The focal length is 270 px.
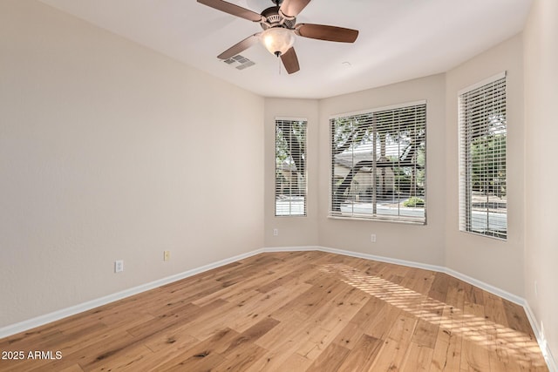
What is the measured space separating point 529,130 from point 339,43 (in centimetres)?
202

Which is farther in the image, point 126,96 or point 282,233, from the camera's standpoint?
point 282,233

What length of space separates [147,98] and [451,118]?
391cm

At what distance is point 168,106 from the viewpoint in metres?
3.41

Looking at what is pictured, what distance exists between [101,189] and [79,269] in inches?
31.2

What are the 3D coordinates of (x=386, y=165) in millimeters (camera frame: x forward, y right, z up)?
(4332, 1704, 331)

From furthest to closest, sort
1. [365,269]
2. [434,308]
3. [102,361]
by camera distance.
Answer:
[365,269], [434,308], [102,361]

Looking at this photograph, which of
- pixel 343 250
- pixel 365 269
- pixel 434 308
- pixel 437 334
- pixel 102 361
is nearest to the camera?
pixel 102 361

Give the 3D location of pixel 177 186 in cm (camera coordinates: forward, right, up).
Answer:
(352, -131, -1)

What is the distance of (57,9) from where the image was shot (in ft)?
8.11

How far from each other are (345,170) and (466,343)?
3.04 m

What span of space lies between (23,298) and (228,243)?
94.3 inches

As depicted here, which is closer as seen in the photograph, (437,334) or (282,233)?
(437,334)

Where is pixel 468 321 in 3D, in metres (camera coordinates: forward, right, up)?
(2.49, 1.73, -1.23)

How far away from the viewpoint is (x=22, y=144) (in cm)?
229

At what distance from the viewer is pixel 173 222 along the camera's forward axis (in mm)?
3477

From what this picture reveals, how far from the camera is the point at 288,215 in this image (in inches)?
196

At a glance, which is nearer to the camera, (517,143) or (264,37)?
(264,37)

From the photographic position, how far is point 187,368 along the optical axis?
1.85 metres

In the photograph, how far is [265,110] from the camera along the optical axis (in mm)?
4926

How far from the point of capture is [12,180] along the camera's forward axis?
7.35ft

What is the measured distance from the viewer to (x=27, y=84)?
2316 mm

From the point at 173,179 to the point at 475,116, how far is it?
384 centimetres
